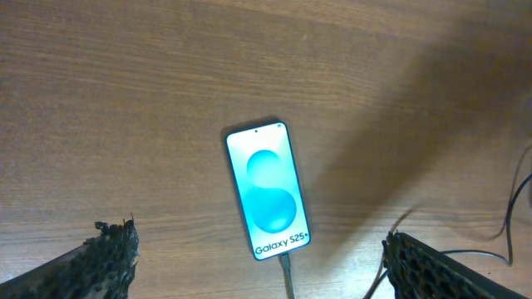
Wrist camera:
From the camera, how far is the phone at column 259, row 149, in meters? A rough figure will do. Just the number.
0.32
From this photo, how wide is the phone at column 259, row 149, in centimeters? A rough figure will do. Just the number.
7
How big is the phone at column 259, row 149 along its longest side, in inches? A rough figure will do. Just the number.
6
